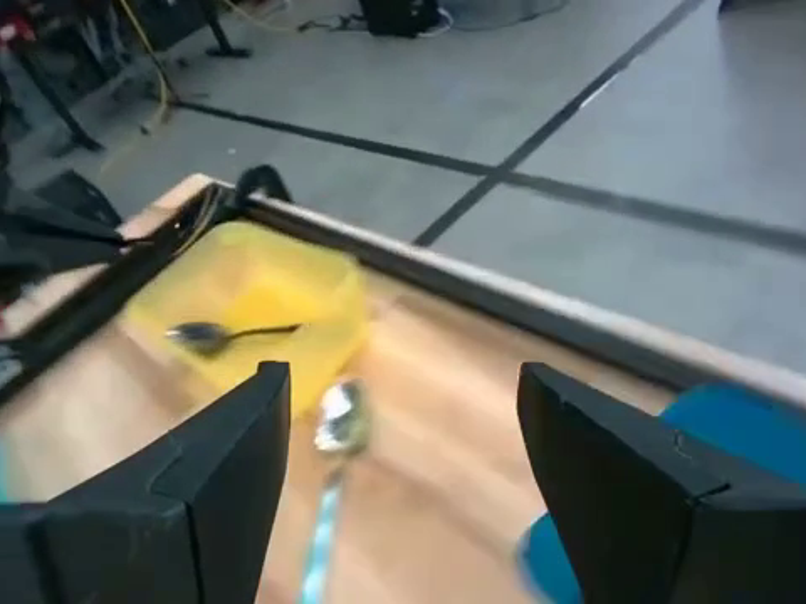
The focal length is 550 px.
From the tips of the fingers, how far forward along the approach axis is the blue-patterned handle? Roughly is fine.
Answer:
Roughly 14 centimetres
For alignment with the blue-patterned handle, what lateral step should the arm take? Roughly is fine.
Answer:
Left 4 centimetres
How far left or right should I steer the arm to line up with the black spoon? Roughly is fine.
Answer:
Left 15 centimetres
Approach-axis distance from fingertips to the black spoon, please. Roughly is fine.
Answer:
Roughly 34 centimetres
